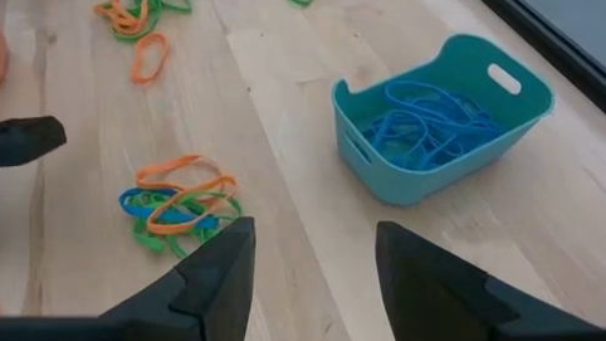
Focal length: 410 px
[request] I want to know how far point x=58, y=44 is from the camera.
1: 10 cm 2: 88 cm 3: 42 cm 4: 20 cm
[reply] 3: 42 cm
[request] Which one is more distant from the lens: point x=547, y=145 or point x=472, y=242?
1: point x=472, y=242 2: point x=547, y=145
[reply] 2: point x=547, y=145
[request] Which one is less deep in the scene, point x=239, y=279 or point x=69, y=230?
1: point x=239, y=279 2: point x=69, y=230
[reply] 1: point x=239, y=279
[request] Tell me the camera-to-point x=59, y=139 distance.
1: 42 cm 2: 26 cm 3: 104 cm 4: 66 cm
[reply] 2: 26 cm
